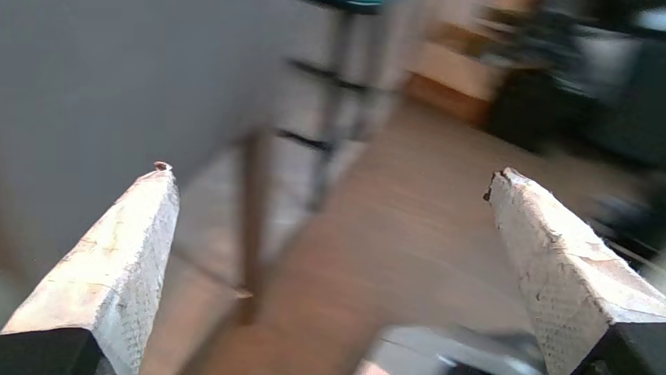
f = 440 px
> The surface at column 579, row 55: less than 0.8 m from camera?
no
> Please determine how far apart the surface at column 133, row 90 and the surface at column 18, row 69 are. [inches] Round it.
3 in
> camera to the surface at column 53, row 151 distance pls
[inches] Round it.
9 in
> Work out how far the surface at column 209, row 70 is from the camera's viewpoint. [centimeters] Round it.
36 cm
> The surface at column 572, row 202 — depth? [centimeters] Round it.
160 cm
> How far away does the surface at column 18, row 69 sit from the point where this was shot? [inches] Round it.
8 in
